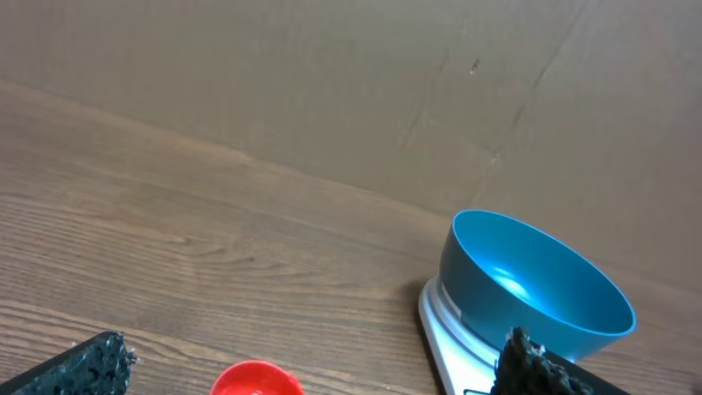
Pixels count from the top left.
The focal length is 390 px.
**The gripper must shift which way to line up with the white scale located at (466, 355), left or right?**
right

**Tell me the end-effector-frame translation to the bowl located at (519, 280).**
21.9 cm to the right / 17.8 cm down / 28.3 cm forward

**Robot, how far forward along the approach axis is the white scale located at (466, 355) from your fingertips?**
roughly 17.9 cm

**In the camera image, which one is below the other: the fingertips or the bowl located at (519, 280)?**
the fingertips

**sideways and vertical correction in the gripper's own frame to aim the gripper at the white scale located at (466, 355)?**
12.7 cm to the right / 18.4 cm down

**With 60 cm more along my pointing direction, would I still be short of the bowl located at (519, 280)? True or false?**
false

